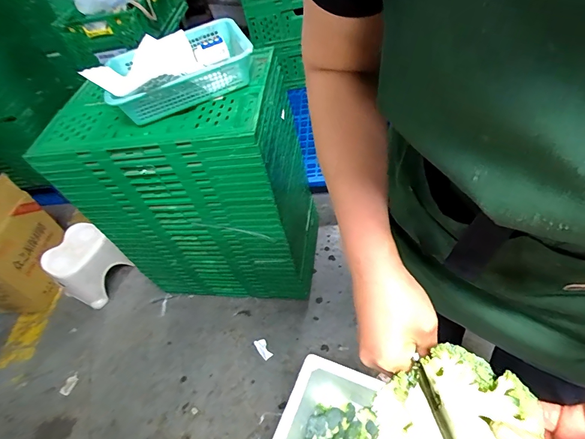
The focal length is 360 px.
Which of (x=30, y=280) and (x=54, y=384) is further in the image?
(x=30, y=280)

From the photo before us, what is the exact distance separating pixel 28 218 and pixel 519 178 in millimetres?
1569

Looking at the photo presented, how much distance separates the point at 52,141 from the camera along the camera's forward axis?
2.813 ft

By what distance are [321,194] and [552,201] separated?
4.550ft

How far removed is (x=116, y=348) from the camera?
1264mm

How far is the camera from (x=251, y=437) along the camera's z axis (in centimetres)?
104.9

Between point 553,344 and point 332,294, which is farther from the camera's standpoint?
point 332,294

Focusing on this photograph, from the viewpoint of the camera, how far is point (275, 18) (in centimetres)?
171.5

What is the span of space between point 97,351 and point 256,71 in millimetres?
1083

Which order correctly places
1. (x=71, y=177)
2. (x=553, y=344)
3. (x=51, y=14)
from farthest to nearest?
(x=51, y=14) → (x=71, y=177) → (x=553, y=344)

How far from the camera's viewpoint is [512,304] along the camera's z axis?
1.538ft

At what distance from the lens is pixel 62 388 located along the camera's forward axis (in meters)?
1.192

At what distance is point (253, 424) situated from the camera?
1.070 m

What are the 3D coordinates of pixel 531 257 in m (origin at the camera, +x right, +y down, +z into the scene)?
(0.217, 0.035, 0.327)

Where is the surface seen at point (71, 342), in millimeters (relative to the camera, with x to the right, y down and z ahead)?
(-790, 438, 1291)

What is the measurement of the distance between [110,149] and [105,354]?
2.596 ft

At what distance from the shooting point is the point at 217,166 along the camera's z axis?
845 mm

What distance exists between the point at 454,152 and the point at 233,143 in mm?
616

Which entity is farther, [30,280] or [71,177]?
[30,280]

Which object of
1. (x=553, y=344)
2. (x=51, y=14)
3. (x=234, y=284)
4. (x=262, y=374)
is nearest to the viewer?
(x=553, y=344)

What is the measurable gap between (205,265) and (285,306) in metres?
0.328

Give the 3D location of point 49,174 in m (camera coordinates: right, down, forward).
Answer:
(-0.580, -0.107, 0.861)

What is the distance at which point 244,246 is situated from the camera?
107.6 cm
